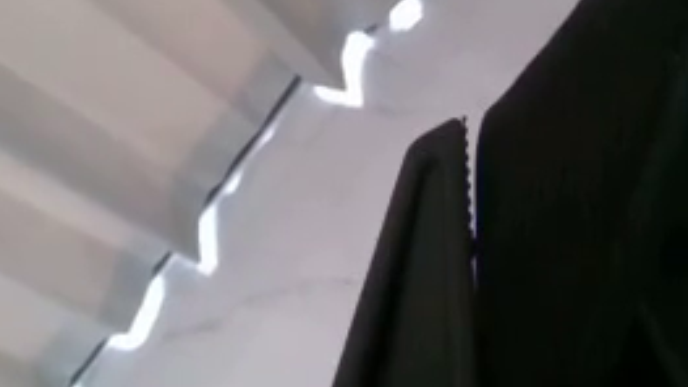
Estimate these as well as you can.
Where along the depth axis is the surface at x=119, y=108, counting from the camera?
(A) 2.0 ft
(B) 4.1 ft
Answer: B
Please tell me the depth of the surface at x=45, y=205 as seen from the camera.
(A) 0.5 ft
(B) 2.0 ft
(C) 4.0 ft
(D) 1.0 ft
Answer: C
i need the depth for the surface at x=309, y=362
(A) 2.1 ft
(B) 4.3 ft
Answer: B
If you measured from the camera, would the surface at x=24, y=197 or the surface at x=192, y=281 be closer?
(A) the surface at x=24, y=197
(B) the surface at x=192, y=281
Answer: A
Please verify whether the lens is less than 8 ft from the surface at x=71, y=166.
(A) No
(B) Yes
Answer: B
Distance of the surface at x=9, y=346 from the lens?
(A) 4.2 ft
(B) 8.1 ft
Answer: A
